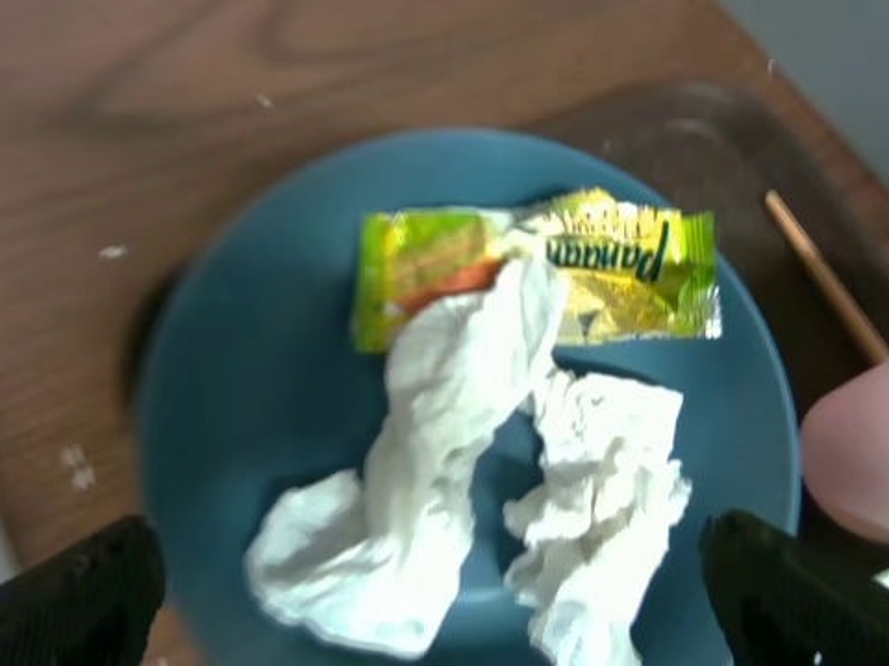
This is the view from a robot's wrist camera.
Which vertical edge of the frame is the closest one to the dark-blue bowl-plate located at [262, 391], right or left? Answer in JSON. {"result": "left"}
The white napkin located at [595, 518] should sit in the middle of the final image. Trimming is not allowed, only adding canvas: which side, left or right? Answer in JSON. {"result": "right"}
